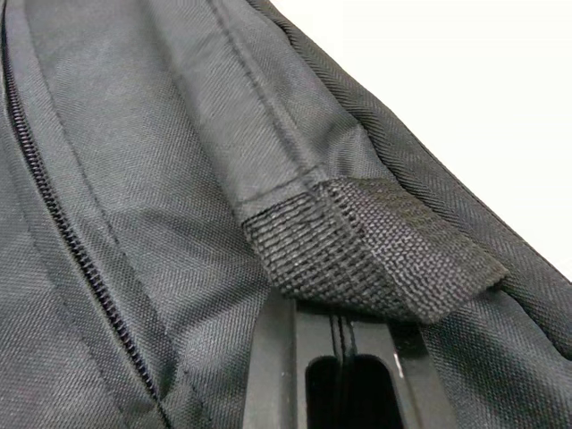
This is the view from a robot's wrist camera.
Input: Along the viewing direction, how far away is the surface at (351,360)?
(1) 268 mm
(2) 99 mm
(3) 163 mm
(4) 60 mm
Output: (4)
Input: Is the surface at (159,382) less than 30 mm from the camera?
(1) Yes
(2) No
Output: (2)
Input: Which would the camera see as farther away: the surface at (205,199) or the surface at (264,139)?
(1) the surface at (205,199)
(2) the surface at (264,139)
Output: (1)
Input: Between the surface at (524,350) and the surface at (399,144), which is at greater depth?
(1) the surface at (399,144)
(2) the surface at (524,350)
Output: (1)
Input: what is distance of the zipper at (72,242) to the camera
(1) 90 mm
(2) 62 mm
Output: (1)
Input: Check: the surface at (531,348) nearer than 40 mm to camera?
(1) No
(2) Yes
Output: (1)
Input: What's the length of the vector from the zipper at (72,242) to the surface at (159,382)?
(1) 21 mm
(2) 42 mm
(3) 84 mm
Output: (2)
